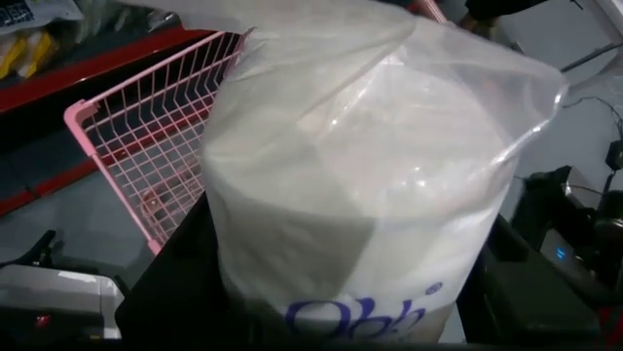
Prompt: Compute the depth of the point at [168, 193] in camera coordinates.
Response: About 1158 millimetres.

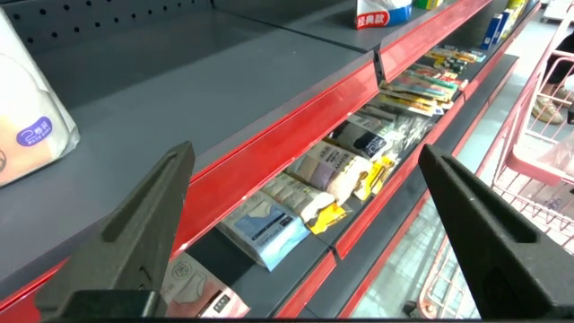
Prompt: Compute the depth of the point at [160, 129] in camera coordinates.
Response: About 244 millimetres.

